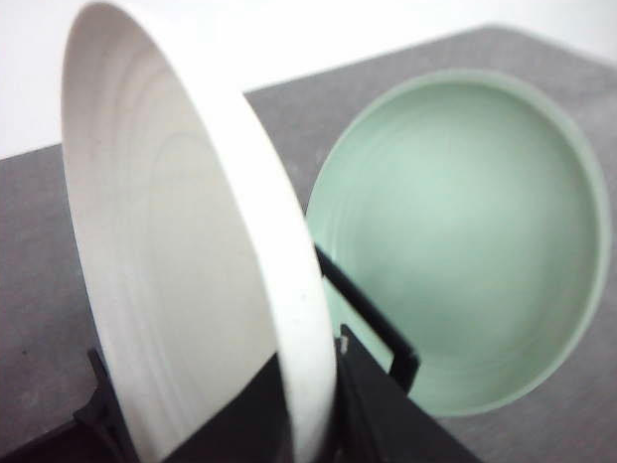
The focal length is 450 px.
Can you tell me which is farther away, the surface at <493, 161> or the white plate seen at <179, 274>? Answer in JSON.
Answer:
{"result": "surface at <493, 161>"}
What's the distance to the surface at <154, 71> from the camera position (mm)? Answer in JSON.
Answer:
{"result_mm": 146}
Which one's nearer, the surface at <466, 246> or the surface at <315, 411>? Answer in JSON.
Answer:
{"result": "surface at <315, 411>"}
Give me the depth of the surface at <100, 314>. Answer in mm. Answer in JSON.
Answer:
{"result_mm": 249}
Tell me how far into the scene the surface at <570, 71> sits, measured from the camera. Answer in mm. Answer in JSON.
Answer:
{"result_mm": 723}
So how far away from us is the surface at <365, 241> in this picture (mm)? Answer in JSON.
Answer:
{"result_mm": 343}
